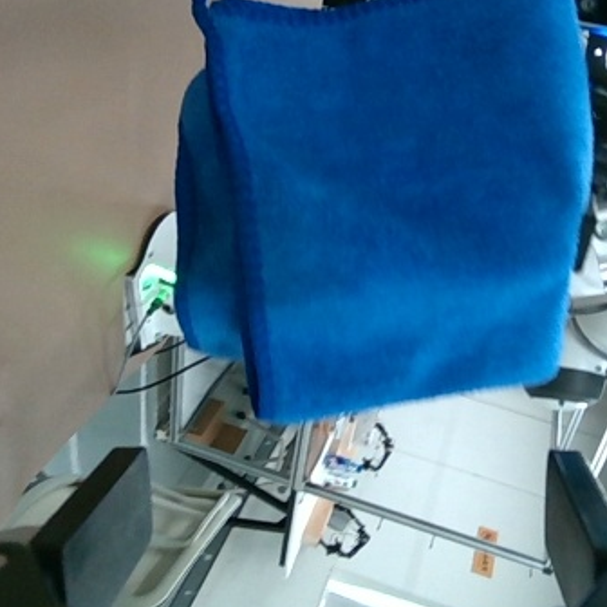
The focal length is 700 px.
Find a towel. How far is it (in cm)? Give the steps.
Location: (383, 185)
Edges: (175, 194), (591, 130)
Apparent span = √((591 - 175)² + (194 - 130)²) = 421 px
Physical span ≈ 14.5 cm
Depth = focal length · physical span / apparent span = 700 · 14.5 / 421 = 24.1 cm
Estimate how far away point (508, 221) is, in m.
0.239
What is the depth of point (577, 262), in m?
0.299
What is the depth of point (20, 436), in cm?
85.5
